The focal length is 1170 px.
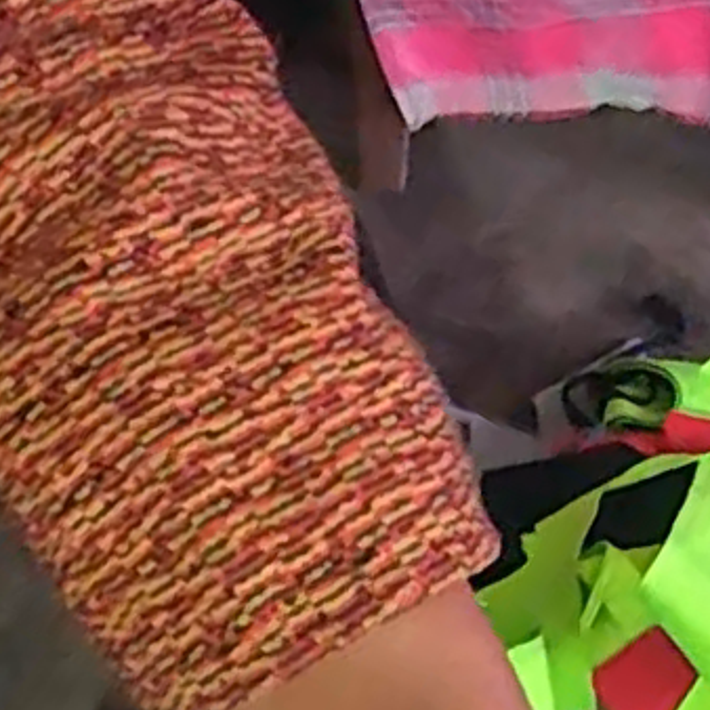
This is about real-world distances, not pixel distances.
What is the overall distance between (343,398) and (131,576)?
54 mm

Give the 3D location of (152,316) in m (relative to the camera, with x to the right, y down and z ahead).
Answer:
(-0.041, -0.009, 0.250)

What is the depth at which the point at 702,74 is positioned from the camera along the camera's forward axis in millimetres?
733

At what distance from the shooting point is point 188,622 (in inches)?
9.49

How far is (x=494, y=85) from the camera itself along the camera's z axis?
809 mm

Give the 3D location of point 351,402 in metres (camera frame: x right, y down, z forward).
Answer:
(0.000, 0.009, 0.248)

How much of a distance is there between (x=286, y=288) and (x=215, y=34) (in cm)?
7.2

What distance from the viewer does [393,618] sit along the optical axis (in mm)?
231

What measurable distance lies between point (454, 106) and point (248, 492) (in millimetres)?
645

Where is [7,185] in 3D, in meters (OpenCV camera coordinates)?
(-0.075, -0.038, 0.266)

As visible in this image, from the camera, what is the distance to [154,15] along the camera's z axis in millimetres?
272

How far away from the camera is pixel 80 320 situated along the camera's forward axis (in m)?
0.252

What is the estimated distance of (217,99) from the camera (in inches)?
10.79

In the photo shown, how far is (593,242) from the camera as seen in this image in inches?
35.77

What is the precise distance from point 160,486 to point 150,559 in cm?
1.5

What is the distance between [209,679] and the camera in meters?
0.240

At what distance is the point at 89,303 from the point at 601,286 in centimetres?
68.2
